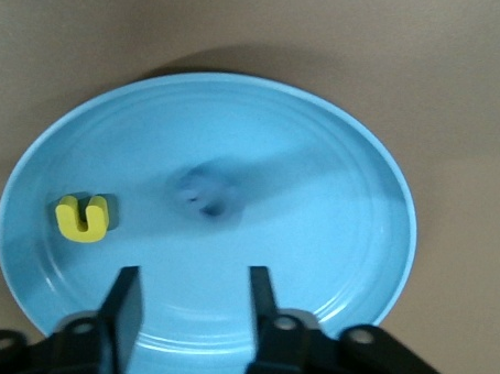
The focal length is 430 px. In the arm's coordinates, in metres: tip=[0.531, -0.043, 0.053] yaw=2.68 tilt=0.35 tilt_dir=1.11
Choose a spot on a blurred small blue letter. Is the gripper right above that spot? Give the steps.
Blurred small blue letter: at (206, 195)
Spot straight below the gripper: (199, 203)
Gap right in the image ~ 0.004 m
Gap up in the image ~ 0.005 m
Image right, in the arm's axes = (cos(yaw), sin(yaw)) = (cos(2.68), sin(2.68)) = (-0.895, 0.445)
Image up, in the arm's axes = (-sin(yaw), cos(yaw)) = (-0.445, -0.895)
Move = gap right * image right + gap up * image up = 0.004 * (-0.895, 0.445) + 0.005 * (-0.445, -0.895) = (-0.006, -0.003) m
Goal = tip + move = (0.531, -0.043) + (-0.006, -0.003) = (0.525, -0.046) m
Distance to move = sqrt((-0.006)**2 + (-0.003)**2) = 0.007 m
Lined up (within 0.02 m)? 0.007 < 0.02, so yes
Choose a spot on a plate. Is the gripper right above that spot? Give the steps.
Plate: at (330, 185)
Spot straight below the gripper: (199, 203)
Gap right in the image ~ 0.064 m
Gap up in the image ~ 0.010 m
Image right, in the arm's axes = (cos(yaw), sin(yaw)) = (cos(2.68), sin(2.68)) = (-0.895, 0.445)
Image up, in the arm's axes = (-sin(yaw), cos(yaw)) = (-0.445, -0.895)
Move = gap right * image right + gap up * image up = 0.064 * (-0.895, 0.445) + 0.010 * (-0.445, -0.895) = (-0.062, 0.020) m
Goal = tip + move = (0.531, -0.043) + (-0.062, 0.020) = (0.469, -0.023) m
Distance to move = sqrt((-0.062)**2 + 0.020**2) = 0.065 m
Lined up (within 0.02 m)? 0.065 >= 0.02, so no
